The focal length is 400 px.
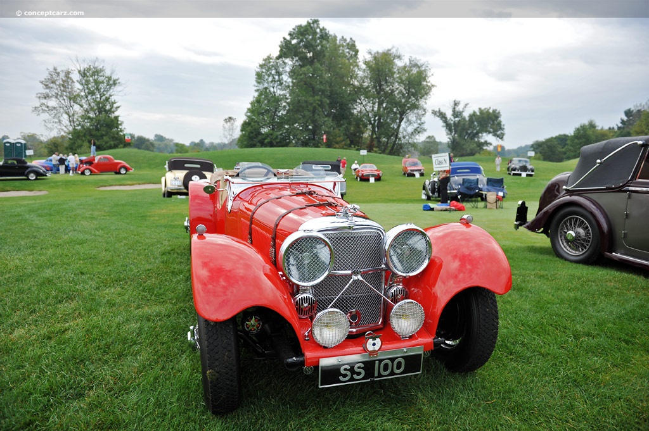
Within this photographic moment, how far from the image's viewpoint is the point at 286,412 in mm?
2689

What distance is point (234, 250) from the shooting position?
2.84m

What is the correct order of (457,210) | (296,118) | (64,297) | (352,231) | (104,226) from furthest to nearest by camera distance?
(296,118), (457,210), (104,226), (64,297), (352,231)

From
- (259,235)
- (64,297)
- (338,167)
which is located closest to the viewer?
(259,235)

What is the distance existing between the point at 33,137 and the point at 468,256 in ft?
319

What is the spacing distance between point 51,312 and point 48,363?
3.65ft

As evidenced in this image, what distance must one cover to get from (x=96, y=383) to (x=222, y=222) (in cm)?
248

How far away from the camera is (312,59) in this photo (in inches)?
2542

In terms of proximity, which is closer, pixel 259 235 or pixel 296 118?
pixel 259 235

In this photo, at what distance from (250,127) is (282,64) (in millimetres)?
11855

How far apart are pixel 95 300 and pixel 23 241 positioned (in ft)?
11.2

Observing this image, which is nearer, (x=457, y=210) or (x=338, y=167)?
(x=457, y=210)

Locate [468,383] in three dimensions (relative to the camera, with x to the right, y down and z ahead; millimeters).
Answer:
(1089, 1268, 3035)

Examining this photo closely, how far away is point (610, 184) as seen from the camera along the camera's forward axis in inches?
225

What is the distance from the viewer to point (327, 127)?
5875cm

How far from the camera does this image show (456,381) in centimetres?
305

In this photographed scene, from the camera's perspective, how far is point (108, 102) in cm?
5484

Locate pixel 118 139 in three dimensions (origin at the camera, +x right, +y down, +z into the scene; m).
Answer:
(-27.66, -10.20, 53.91)

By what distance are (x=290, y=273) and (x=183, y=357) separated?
4.41 ft

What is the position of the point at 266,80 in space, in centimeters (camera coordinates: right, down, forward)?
(-903, -2101, 6256)

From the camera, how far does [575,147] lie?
72.7 metres

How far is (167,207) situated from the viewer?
1235 centimetres

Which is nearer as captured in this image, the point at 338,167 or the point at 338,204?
the point at 338,204
